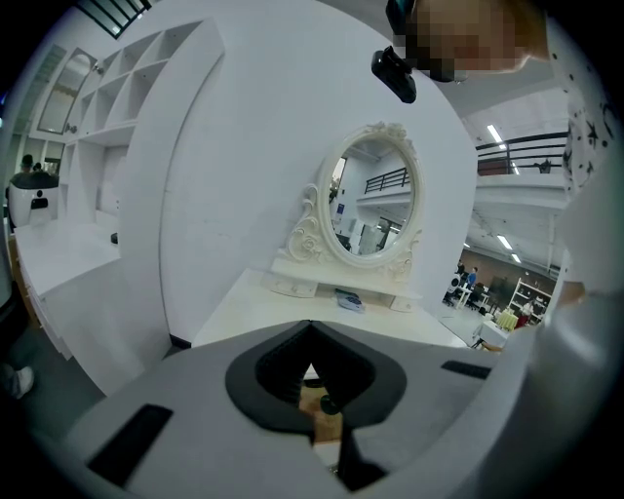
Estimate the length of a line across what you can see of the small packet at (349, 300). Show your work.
True size ≈ 11.6 cm
Edges: (336, 297), (362, 304)
Apparent size = sqrt((362 - 336)^2 + (304 - 297)^2) = 27 px
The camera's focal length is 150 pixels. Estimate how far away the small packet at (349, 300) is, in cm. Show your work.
Depth = focal length * true size / apparent size = 150 * 11.6 / 27 = 64.4 cm
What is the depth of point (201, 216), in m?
0.571
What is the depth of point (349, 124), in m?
0.546
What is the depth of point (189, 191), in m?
0.535
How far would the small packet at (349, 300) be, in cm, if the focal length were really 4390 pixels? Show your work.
Depth = focal length * true size / apparent size = 4390 * 11.6 / 27 = 1886.1 cm
